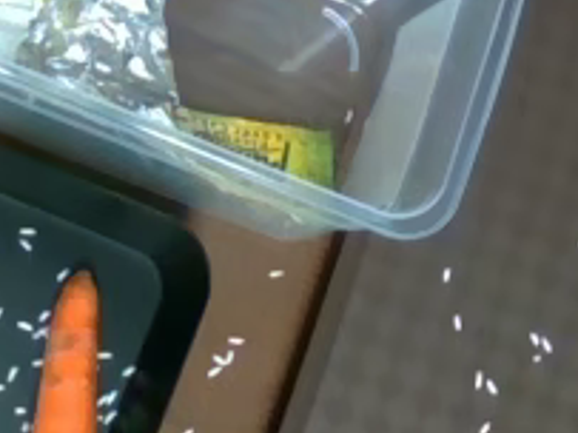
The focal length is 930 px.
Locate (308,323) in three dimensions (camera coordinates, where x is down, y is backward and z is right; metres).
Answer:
(0.045, -0.402, 0.007)

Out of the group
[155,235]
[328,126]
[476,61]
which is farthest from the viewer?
[328,126]

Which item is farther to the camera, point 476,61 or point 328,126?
point 328,126

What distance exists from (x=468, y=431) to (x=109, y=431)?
156mm

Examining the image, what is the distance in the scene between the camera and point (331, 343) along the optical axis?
0.401m

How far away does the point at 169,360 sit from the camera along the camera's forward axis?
0.364 metres

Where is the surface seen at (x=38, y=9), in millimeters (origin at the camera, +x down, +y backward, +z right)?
(-80, -350, -97)

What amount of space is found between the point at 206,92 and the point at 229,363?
0.115 m

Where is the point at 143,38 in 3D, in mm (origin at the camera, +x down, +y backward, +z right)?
(-70, -363, -57)

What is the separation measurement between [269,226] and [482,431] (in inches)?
5.13

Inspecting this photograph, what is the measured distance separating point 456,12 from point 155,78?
0.115 meters

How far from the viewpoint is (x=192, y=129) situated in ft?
1.293

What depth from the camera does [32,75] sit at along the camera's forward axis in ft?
0.936

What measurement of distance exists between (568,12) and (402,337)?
0.172 metres

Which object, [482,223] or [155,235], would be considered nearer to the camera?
[155,235]

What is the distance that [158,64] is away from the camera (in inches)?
14.54

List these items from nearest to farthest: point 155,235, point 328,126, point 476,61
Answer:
1. point 476,61
2. point 155,235
3. point 328,126

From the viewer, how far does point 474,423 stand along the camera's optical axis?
1.367ft

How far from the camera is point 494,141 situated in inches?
17.42

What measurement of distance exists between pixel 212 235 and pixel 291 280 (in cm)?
3.9

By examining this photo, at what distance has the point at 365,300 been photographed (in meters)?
0.409

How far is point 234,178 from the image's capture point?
309mm

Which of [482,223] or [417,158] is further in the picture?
[482,223]
